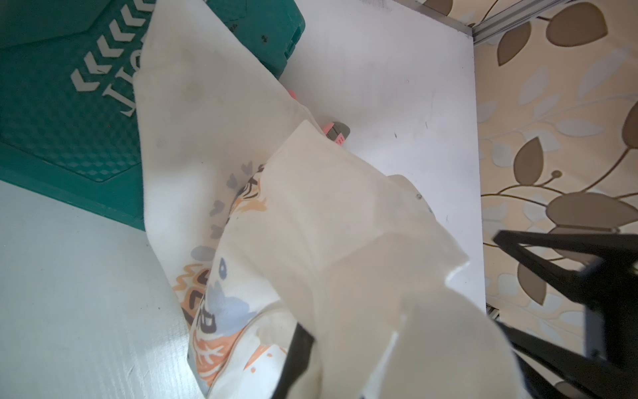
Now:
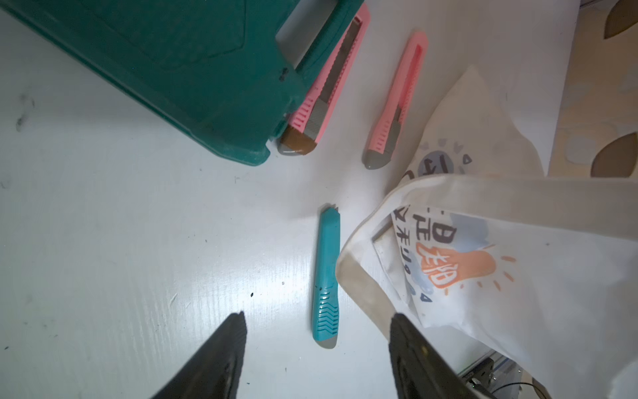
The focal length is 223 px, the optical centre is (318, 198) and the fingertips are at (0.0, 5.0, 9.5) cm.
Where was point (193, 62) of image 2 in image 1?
[115, 174]
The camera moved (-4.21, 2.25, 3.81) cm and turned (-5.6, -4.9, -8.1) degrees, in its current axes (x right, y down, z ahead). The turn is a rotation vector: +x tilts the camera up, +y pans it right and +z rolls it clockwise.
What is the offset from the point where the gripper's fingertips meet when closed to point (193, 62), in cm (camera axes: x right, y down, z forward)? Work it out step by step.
Same point in image 1: (115, 174)
Lens distortion: small, but non-square pixels can throw off triangulation
Estimated depth: about 12.5 cm
Right of the camera: about -7.0 cm
Down from the camera: about -7.2 cm
Offset = (right, down, depth) - fingertips = (-7.0, -7.2, 12.5) - (0.0, 5.0, 9.5) = (-7.0, -12.2, 3.0) cm
Is that point where the fingertips would close? no
